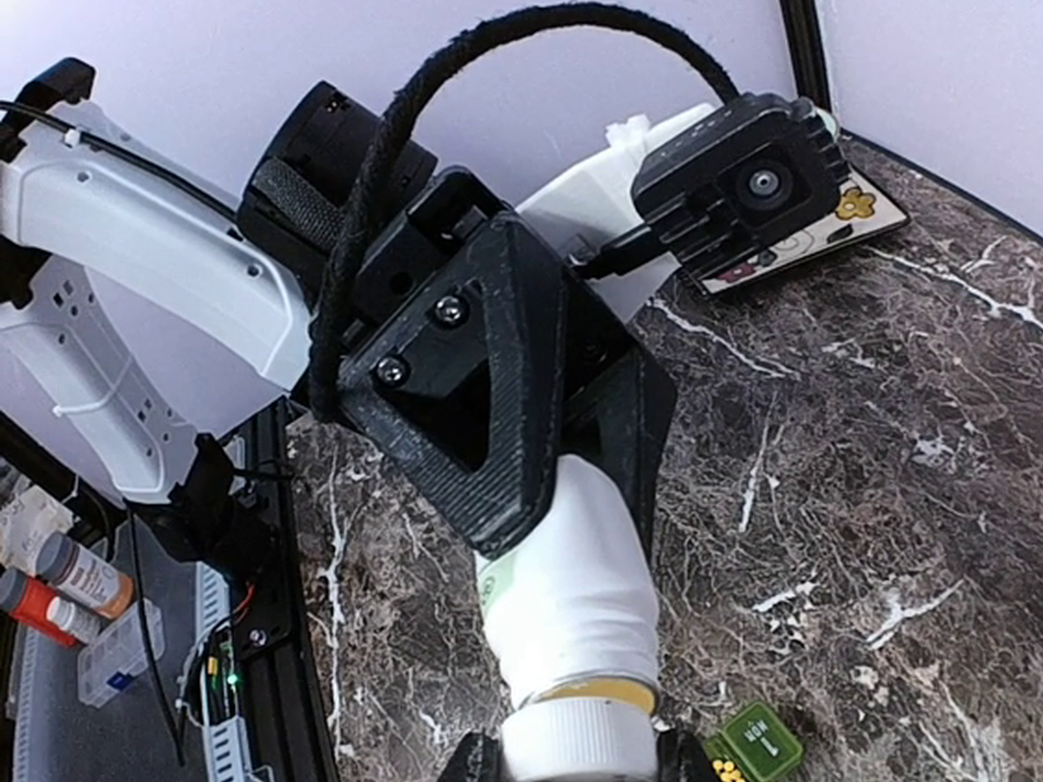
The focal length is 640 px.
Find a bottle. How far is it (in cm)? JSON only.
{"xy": [569, 603], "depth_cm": 9.6}
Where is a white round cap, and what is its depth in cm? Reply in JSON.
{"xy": [578, 753], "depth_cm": 8.0}
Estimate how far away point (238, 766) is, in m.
0.397
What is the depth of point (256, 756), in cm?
39.9
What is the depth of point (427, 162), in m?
0.222
